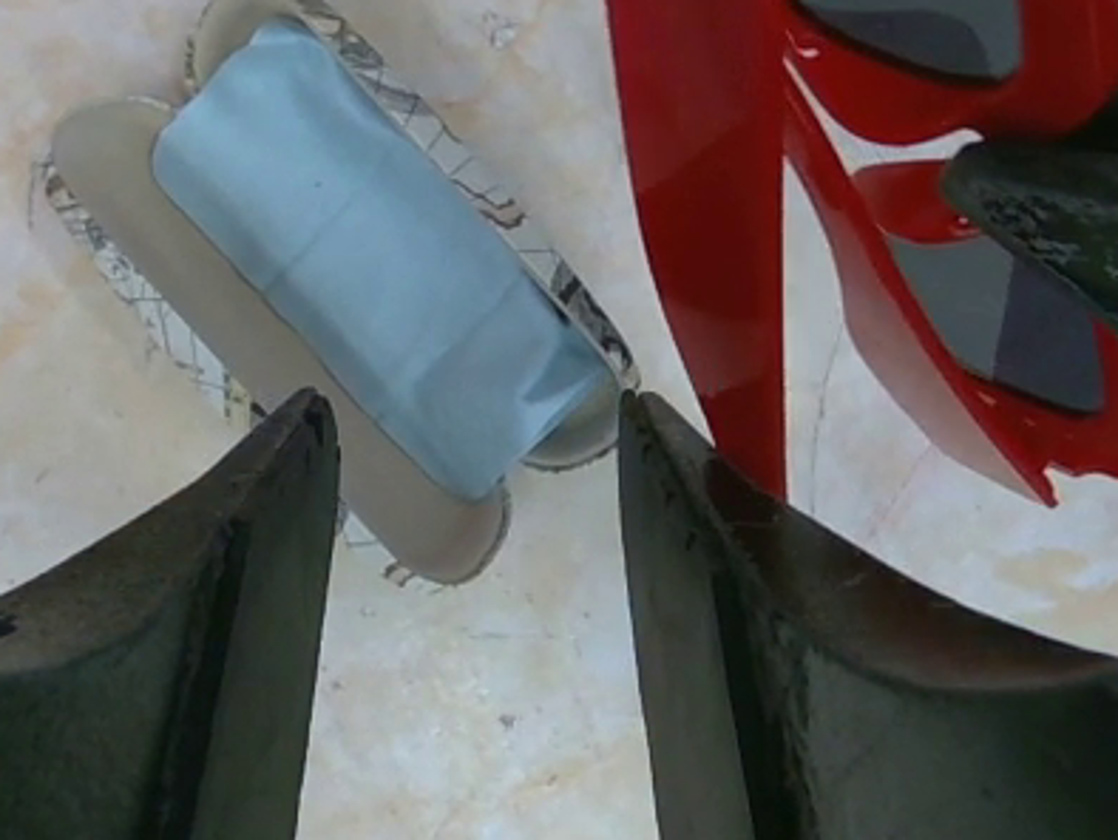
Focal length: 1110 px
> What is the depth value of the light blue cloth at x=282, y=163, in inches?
12 inches.
